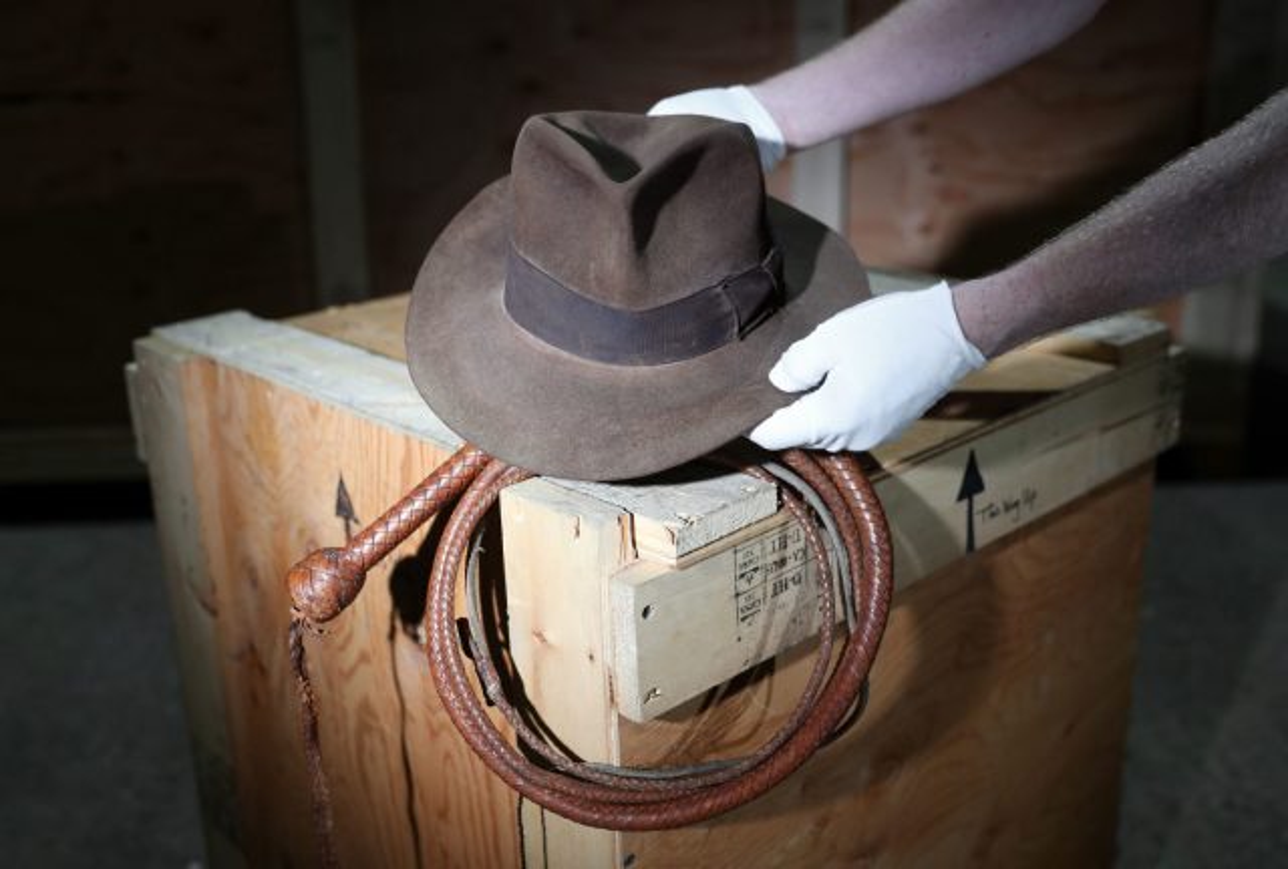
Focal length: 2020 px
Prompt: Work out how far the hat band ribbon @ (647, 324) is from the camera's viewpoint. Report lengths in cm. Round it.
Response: 132

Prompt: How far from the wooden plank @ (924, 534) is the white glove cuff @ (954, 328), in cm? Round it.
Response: 18

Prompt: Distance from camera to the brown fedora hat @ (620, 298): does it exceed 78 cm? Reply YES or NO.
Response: YES.

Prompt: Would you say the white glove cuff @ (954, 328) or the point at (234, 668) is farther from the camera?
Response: point at (234, 668)

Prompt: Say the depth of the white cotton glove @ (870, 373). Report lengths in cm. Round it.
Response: 133

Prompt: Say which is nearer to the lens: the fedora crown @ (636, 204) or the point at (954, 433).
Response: fedora crown @ (636, 204)

